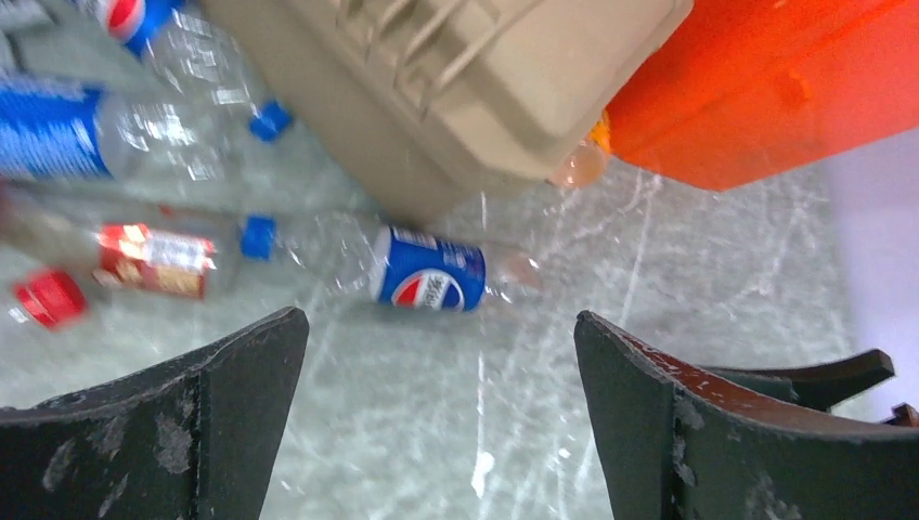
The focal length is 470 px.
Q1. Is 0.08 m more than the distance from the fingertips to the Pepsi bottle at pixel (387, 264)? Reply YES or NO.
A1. NO

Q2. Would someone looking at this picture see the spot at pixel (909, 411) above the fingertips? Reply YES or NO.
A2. NO

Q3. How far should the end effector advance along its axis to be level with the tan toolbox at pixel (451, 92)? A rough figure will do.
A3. Approximately 5 in

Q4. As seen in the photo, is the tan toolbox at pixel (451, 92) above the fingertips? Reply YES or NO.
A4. YES

